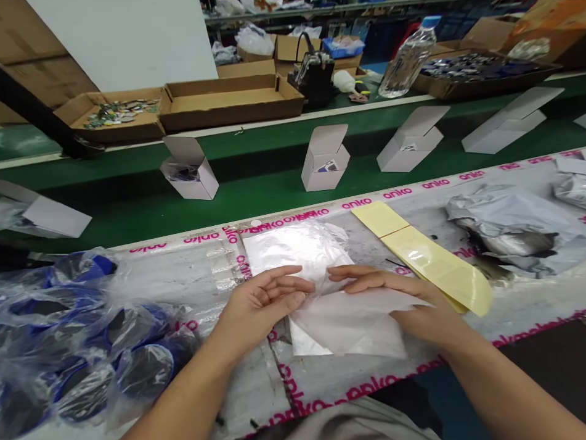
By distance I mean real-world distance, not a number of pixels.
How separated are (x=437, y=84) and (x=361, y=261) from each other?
820mm

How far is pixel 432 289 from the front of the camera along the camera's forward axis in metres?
0.232

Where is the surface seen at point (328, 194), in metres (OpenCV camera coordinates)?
(0.076, -0.075, 0.442)

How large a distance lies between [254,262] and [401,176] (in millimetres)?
439

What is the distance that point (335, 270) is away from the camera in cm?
27.0

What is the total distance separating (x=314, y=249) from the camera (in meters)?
0.331

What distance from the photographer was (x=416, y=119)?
1.322 feet

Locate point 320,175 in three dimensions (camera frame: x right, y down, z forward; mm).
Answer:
(50, -113, 376)

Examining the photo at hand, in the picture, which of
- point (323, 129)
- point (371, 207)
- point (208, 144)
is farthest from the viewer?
point (208, 144)

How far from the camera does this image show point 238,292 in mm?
226

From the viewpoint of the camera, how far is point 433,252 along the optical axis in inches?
13.97

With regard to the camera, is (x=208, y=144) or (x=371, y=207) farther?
(x=208, y=144)

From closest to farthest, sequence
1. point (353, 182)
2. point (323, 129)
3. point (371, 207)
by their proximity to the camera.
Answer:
point (323, 129), point (371, 207), point (353, 182)

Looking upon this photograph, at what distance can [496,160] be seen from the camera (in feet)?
1.990

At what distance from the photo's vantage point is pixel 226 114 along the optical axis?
0.524 m

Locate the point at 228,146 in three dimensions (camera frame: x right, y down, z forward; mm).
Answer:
(-176, -265, 498)

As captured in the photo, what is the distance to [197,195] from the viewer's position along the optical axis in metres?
0.373

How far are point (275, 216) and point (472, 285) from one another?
0.325 metres

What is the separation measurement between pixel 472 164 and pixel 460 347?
0.599m

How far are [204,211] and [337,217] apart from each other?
28.0 centimetres

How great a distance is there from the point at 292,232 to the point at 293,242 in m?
0.023
